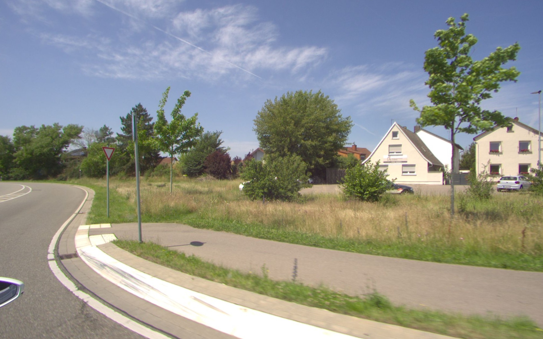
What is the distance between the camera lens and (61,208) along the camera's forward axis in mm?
14441

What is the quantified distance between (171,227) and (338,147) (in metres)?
34.0

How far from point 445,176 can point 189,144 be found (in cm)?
3778

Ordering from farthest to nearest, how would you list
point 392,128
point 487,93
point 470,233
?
point 392,128 > point 487,93 > point 470,233

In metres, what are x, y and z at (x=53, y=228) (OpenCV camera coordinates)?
(-6.89, 1.79, 8.79)

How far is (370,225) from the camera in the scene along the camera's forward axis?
26.1 feet

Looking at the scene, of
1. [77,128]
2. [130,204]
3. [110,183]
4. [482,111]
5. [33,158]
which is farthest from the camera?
[77,128]

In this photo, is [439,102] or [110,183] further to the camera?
[110,183]

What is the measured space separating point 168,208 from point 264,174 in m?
5.23

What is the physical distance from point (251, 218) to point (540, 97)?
2695 centimetres

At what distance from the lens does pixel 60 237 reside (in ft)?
24.4

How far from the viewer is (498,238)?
6035 mm

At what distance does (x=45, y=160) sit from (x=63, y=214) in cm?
6074

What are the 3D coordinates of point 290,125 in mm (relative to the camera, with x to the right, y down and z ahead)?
(2560, -5603, 36996)

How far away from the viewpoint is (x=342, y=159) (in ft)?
181

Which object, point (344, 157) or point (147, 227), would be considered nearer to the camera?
point (147, 227)

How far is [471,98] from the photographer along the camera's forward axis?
292 inches

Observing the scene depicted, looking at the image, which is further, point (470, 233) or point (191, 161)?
point (191, 161)

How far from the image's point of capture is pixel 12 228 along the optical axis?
883cm

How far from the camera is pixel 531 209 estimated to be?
29.6ft

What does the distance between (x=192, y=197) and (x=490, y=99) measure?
13.7 meters

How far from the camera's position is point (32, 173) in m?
59.5

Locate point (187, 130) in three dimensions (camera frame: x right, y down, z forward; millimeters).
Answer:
(-5509, -2445, 18338)
